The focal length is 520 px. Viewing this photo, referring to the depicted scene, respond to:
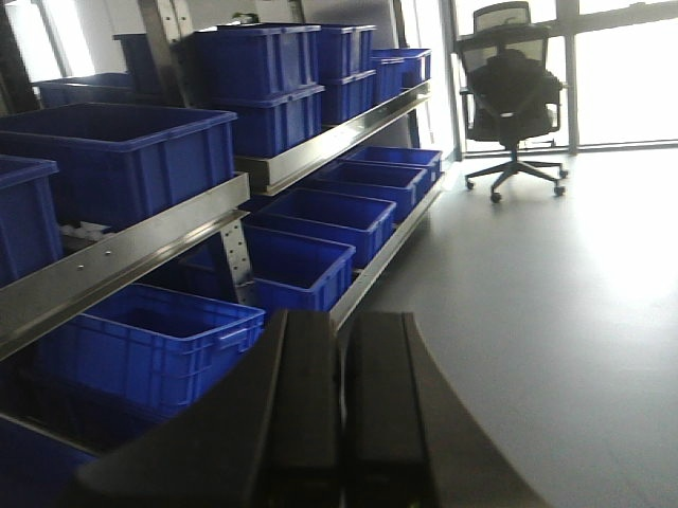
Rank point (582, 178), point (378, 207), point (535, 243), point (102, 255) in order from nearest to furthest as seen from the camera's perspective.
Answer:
point (102, 255) < point (378, 207) < point (535, 243) < point (582, 178)

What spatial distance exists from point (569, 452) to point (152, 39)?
4.600ft

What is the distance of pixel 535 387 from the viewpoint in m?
1.503

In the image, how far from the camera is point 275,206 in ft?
7.464

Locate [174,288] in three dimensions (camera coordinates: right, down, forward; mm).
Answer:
(-509, 191, 1727)

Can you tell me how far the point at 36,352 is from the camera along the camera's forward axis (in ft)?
3.893

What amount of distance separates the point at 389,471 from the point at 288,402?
21 millimetres

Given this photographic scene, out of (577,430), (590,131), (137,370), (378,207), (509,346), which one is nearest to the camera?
(137,370)

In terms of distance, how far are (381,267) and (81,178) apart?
51.92 inches

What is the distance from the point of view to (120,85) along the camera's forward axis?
5.158 feet

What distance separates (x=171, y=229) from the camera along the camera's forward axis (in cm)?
104.2

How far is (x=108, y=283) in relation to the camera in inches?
35.15

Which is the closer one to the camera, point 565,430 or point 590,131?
point 565,430

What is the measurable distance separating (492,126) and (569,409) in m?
2.044

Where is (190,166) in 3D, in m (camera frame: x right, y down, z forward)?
(-0.291, -0.134, 1.101)

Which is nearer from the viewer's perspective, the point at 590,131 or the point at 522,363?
the point at 522,363

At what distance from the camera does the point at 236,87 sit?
1373 mm

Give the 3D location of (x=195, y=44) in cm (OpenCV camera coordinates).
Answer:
(-34.0, -47.3, 134.1)

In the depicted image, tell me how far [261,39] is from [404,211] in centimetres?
126.7

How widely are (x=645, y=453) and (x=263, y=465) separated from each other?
1451mm

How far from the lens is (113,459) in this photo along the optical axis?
67 millimetres

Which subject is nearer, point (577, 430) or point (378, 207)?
point (577, 430)

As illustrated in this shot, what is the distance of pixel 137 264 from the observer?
3.157 feet
